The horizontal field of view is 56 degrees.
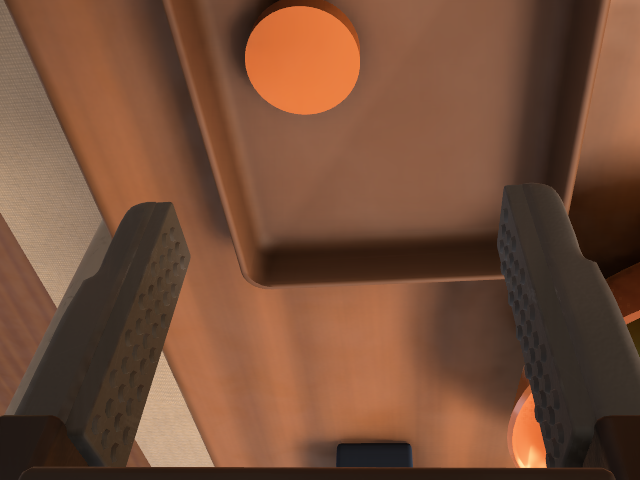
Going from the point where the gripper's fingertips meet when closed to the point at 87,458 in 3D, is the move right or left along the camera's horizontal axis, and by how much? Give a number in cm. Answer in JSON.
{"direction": "left", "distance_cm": 4.0}

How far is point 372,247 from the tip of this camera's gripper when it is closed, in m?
0.118

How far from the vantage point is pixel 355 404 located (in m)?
0.336

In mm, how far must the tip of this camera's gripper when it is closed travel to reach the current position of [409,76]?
89

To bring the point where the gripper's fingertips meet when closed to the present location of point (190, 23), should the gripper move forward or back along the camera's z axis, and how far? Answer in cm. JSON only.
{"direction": "forward", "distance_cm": 5.0}

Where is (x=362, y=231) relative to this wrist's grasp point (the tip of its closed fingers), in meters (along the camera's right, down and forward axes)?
(0.014, 0.000, 0.115)

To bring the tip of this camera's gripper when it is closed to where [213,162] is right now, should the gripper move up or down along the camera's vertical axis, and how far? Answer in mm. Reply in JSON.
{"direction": "up", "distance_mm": 22}

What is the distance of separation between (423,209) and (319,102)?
2.58 inches

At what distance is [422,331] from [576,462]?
20.6cm

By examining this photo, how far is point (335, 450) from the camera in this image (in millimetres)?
371

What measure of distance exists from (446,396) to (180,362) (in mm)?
144

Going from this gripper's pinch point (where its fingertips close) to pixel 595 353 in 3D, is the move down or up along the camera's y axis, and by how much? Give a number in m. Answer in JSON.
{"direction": "down", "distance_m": 0.020}

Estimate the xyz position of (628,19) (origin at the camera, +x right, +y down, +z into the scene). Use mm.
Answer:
(95, -68, 185)

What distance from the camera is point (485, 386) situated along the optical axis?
1.043ft

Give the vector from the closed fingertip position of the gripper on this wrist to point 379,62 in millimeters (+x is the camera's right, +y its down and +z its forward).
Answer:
(16, -54, 66)

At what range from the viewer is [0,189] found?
3.848ft

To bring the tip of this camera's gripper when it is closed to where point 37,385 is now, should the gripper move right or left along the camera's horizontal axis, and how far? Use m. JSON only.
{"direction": "left", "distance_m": 0.048}

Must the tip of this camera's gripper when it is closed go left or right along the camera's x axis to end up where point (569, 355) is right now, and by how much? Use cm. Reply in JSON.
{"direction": "right", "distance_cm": 3.3}

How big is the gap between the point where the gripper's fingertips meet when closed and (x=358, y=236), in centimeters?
11.8

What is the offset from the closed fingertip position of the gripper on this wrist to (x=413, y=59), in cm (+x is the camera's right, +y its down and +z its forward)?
(2.7, -5.5, 6.5)
